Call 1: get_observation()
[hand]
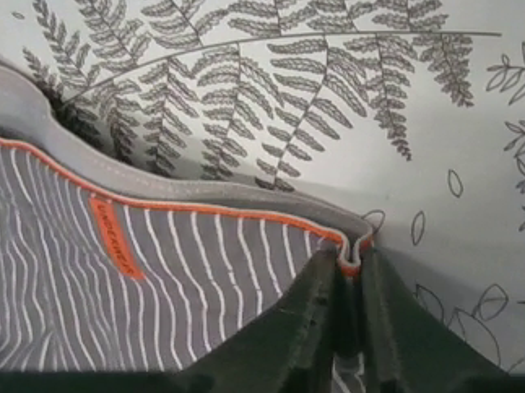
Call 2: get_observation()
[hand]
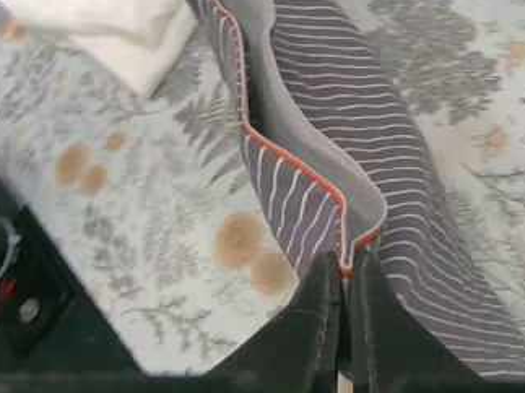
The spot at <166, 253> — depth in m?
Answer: 0.493m
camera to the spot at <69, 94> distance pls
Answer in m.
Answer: 0.634m
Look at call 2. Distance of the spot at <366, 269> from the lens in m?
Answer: 0.126m
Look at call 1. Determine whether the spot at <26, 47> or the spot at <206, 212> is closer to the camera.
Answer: the spot at <206, 212>
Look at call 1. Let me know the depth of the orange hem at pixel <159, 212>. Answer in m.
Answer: 0.181m
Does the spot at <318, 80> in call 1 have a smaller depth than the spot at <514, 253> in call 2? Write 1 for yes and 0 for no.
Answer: 1
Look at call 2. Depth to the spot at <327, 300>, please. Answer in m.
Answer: 0.108m
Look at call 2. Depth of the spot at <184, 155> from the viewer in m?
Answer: 0.516m
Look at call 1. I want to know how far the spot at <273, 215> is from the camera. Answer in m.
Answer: 0.164m
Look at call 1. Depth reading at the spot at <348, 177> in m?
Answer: 0.154m
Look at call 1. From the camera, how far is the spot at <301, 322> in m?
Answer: 0.098m
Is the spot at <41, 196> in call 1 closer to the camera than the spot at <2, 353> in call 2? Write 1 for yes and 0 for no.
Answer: 1
